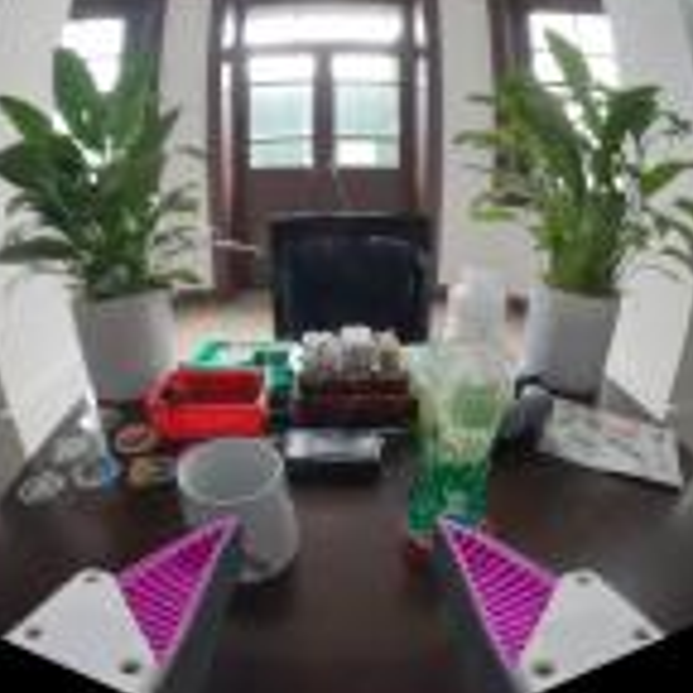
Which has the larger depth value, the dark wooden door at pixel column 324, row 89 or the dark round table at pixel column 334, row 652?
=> The dark wooden door
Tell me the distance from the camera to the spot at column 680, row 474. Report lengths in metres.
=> Around 0.365 m
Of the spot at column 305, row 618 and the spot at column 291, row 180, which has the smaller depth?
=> The spot at column 305, row 618
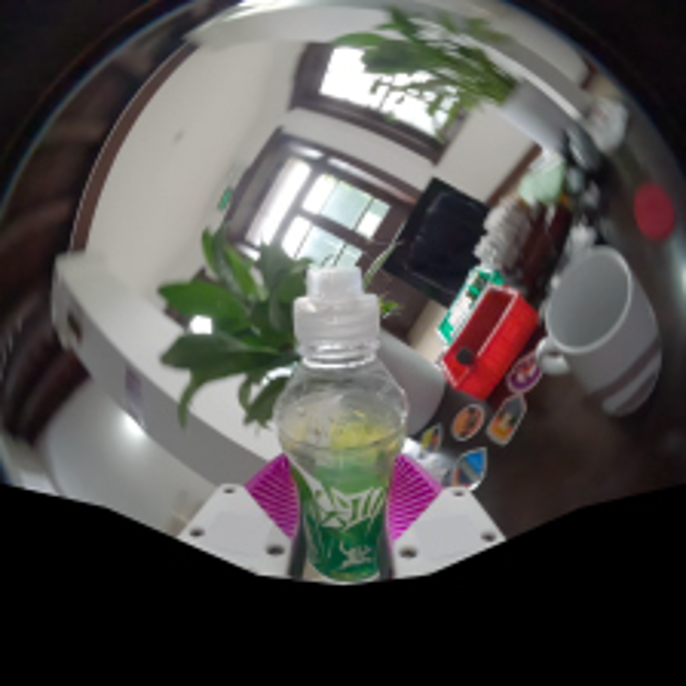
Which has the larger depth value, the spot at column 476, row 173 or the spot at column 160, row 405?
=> The spot at column 476, row 173
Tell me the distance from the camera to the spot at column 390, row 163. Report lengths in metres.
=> Around 2.733 m
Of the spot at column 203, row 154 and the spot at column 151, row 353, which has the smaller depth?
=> The spot at column 151, row 353
